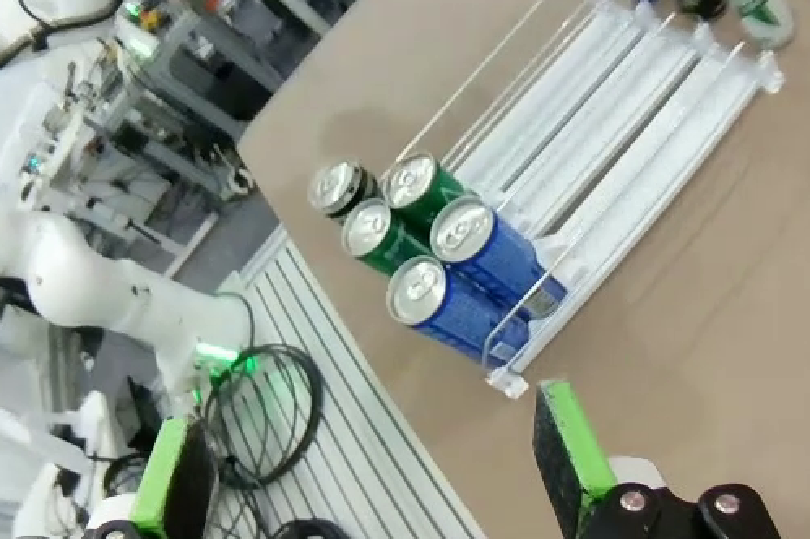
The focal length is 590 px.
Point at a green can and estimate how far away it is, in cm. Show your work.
Location: (375, 236)
Edge pixels: (361, 259), (402, 221)
Span in pixels = sqrt((402 - 361)**2 + (259 - 221)**2) = 56 px
Actual span ~ 4.5 cm
Distance from the camera = focal length * actual span / span in pixels = 590 * 4.5 / 56 = 47.4 cm
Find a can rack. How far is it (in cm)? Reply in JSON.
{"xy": [599, 130], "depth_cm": 54.6}
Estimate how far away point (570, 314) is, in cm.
48.8
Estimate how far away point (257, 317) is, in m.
0.98
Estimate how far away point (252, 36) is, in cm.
354.5
